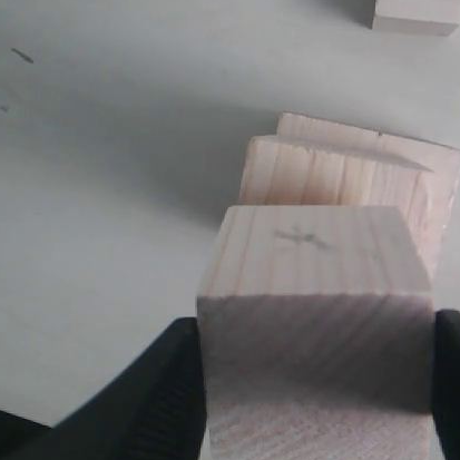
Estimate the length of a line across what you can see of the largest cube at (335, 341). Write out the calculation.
Physical span ≈ 4.7 cm
Edges: (201, 341), (431, 341)
Apparent span = 431 - 201 = 230 px
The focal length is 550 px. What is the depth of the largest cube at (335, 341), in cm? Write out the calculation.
Depth = focal length * physical span / apparent span = 550 * 4.7 / 230 = 11.2 cm
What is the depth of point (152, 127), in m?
0.32
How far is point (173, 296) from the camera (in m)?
0.33
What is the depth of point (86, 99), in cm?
31.9
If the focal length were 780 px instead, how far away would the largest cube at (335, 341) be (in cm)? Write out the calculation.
Depth = focal length * physical span / apparent span = 780 * 4.7 / 230 = 15.9 cm
